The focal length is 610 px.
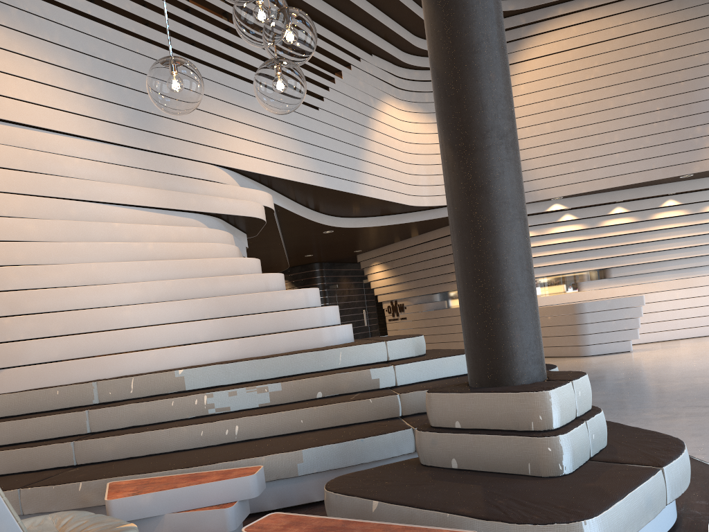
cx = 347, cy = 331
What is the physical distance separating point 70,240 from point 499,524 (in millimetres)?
4000

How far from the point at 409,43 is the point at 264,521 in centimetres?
928

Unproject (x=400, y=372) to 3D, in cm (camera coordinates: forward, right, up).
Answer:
(467, 41, -31)

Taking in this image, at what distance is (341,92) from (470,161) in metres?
6.41

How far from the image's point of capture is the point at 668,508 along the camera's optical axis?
8.84ft

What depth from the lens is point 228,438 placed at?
414 cm

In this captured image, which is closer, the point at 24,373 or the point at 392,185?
the point at 24,373

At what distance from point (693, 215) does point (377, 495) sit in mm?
10229

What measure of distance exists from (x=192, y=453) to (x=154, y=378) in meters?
0.74

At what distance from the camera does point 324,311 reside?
17.5ft

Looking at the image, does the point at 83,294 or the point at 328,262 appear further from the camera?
the point at 328,262

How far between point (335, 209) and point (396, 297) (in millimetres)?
4931

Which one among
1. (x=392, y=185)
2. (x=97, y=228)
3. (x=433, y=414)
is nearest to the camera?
(x=433, y=414)

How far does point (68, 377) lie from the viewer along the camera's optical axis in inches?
173

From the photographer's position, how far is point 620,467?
2562 mm

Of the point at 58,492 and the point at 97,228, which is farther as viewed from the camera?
the point at 97,228

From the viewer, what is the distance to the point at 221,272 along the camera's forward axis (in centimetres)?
538

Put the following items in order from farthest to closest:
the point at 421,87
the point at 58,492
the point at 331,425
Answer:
1. the point at 421,87
2. the point at 331,425
3. the point at 58,492

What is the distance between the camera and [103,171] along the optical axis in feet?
16.9

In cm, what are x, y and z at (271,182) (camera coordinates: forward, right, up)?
(742, -93, 182)

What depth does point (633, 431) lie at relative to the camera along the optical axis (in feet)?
10.4

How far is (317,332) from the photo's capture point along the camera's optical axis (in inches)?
202

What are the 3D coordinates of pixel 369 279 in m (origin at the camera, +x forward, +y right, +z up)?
(15.15, 0.55, 1.30)
